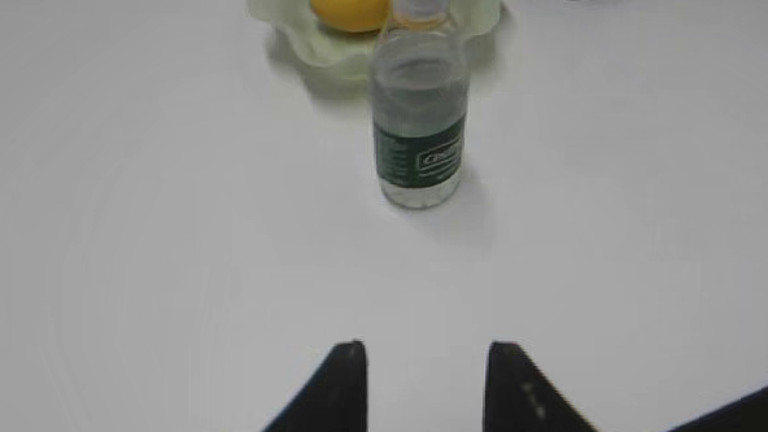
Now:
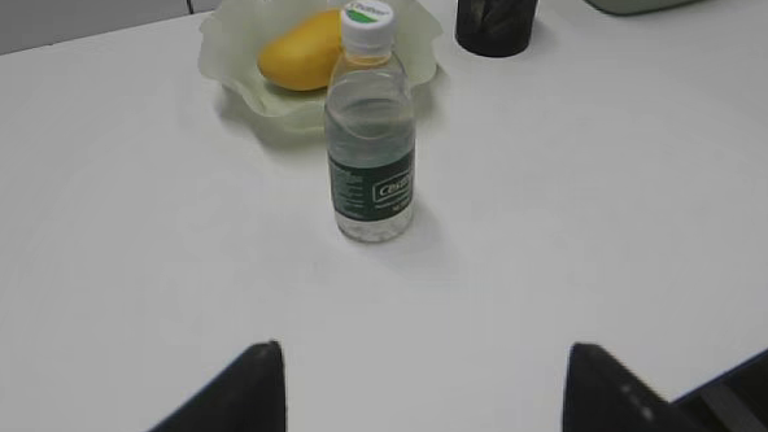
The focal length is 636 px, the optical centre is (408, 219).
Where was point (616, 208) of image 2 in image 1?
[687, 186]
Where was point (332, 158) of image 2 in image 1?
[377, 124]
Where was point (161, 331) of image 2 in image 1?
[198, 289]
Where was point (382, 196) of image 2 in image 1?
[426, 165]
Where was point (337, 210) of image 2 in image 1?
[381, 175]
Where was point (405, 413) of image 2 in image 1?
[435, 397]
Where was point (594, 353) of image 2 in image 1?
on the gripper
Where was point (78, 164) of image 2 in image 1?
[126, 104]
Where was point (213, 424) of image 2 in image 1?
on the gripper
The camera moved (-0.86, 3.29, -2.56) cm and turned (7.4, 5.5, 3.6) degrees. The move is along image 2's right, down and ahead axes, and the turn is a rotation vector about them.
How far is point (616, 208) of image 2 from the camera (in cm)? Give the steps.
Same point in image 1: (687, 186)
Lens distortion: small
Without the rotation = (687, 186) rotated by (-7.4, -5.5, -3.6) degrees = (617, 253)
Shift in y = 253 − 208 = 45 px
Pixels from centre = 253 − 219 = 34 px
Depth = (focal length × move down − pixels from centre × move ahead) ÷ shift = (636 × 3.29 − 34 × (-2.56)) ÷ 45 = (2092.44 − (-87.04)) ÷ 45 = 2179.48 ÷ 45 = 48.4 cm
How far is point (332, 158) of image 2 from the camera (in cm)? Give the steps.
Same point in image 1: (377, 124)
Lens distortion: small
Without the rotation = (377, 124) rotated by (-7.4, -5.5, -3.6) degrees = (313, 210)
Shift in y = 210 − 158 = 52 px
Pixels from centre = 210 − 219 = -9 px
Depth = (focal length × move down − pixels from centre × move ahead) ÷ shift = (636 × 3.29 − (-9) × (-2.56)) ÷ 52 = (2092.44 − 23.04) ÷ 52 = 2069.4 ÷ 52 = 39.8 cm
